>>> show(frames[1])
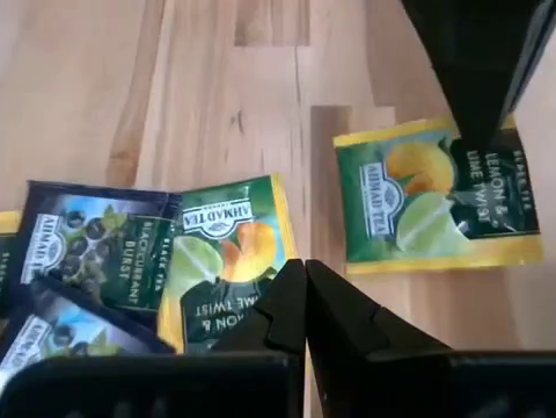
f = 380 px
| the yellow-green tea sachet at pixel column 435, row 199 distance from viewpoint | 18 cm |
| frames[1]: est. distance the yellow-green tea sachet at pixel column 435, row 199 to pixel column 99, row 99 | 18 cm |
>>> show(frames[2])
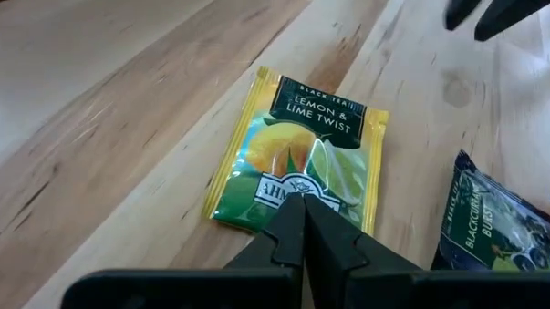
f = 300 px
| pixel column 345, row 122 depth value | 13 cm |
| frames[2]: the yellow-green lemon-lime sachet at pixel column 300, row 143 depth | 12 cm |
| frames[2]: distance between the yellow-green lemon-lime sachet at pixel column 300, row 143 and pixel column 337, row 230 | 5 cm |
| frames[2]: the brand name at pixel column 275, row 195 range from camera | 11 cm |
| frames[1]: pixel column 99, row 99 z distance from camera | 21 cm |
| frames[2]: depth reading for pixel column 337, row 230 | 7 cm |
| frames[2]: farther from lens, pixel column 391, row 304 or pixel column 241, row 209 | Pixel column 241, row 209 |
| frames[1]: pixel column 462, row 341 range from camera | 16 cm |
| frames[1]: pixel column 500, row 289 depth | 16 cm |
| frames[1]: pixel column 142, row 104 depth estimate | 20 cm |
